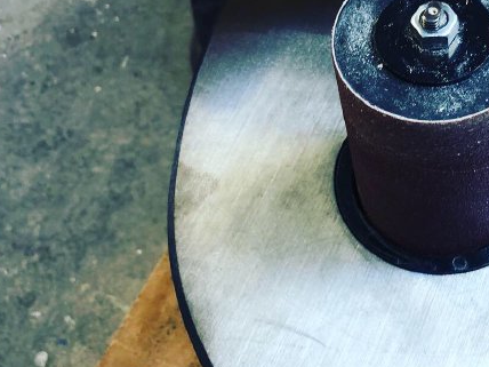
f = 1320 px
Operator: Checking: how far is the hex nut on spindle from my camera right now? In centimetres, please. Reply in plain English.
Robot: It's roughly 47.8 centimeters from the lens.
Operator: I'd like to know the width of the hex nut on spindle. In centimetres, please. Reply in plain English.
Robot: Around 1.8 centimeters across.
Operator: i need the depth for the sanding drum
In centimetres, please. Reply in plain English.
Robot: The depth is 46.7 centimeters.
